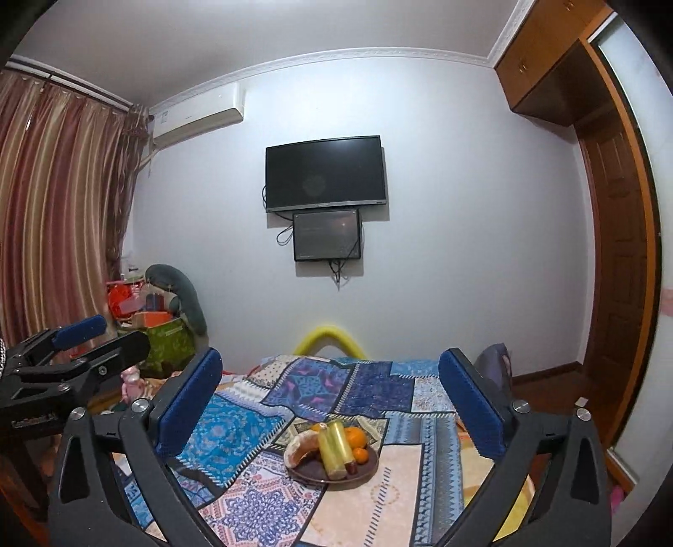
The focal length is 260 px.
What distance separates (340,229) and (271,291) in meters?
0.588

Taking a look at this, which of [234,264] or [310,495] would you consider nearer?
[310,495]

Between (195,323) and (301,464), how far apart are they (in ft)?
4.852

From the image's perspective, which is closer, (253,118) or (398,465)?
(398,465)

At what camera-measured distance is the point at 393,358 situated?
156.4cm

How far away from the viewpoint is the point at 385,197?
1.424m

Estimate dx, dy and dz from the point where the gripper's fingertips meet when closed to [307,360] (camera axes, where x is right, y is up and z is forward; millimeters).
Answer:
(-75, -249, 749)

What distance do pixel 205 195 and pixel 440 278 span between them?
168.2 cm

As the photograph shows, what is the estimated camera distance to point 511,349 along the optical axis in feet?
4.720

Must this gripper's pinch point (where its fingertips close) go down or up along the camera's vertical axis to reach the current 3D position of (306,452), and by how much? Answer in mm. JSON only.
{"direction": "down", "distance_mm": 305}

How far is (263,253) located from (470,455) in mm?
1525

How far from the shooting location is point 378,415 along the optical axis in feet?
2.008

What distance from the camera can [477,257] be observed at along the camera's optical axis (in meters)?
1.428

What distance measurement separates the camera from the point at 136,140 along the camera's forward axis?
1.556 m

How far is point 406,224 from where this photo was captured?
148.0 centimetres

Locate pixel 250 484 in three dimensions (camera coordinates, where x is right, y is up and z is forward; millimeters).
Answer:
(-146, -386, 358)

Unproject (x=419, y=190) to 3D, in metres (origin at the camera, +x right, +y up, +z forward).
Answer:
(0.552, 0.531, 1.447)

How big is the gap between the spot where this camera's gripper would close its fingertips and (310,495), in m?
0.415

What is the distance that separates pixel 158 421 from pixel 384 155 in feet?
5.446

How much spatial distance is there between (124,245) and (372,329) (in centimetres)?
209.1

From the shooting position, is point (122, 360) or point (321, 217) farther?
point (321, 217)

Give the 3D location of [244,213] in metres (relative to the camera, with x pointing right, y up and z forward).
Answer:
(-0.557, 0.430, 1.621)

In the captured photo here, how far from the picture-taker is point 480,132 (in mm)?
1335

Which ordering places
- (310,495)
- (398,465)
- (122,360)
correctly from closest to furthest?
(122,360), (310,495), (398,465)

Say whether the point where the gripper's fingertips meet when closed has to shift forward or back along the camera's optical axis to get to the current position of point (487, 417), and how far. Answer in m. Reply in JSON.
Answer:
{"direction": "back", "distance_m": 0.054}

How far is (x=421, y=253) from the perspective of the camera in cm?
148.1

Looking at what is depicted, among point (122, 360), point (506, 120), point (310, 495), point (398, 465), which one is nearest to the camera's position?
point (122, 360)
